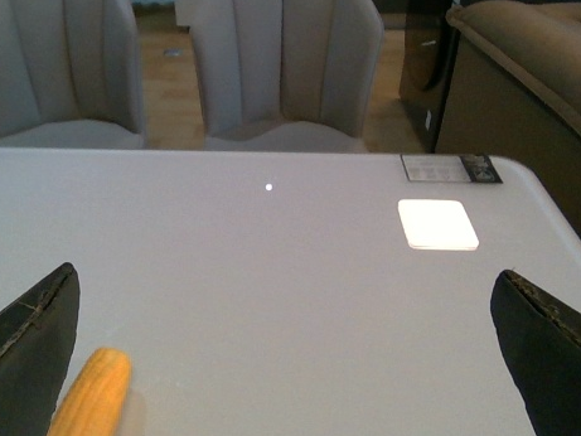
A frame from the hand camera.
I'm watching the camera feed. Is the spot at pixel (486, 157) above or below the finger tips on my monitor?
above
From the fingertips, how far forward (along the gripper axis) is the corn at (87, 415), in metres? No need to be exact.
0.16 metres
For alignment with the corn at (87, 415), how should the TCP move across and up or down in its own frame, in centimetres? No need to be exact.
left: 13 centimetres and down: 28 centimetres
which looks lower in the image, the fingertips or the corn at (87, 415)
the corn at (87, 415)
